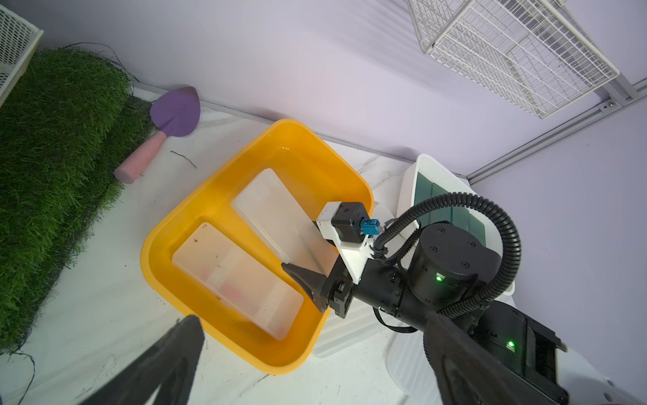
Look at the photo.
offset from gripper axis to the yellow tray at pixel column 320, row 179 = Right: 4mm and down: 104mm.
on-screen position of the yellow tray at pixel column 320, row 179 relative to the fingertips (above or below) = Above.
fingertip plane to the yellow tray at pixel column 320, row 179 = 411mm.
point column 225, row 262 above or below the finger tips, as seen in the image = Above.
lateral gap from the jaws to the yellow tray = Right: 4mm.
